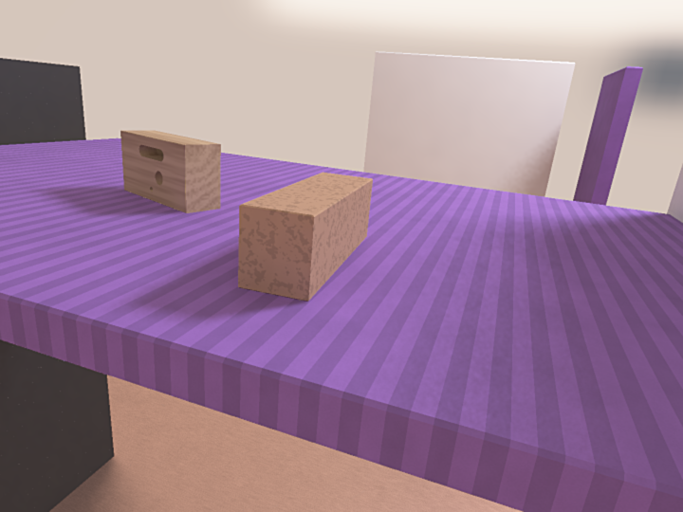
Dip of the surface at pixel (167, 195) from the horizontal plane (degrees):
90
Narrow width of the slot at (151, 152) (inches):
0.4
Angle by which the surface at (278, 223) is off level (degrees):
90
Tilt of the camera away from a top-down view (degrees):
71
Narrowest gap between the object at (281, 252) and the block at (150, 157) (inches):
4.3
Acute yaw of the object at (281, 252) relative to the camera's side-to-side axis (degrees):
74
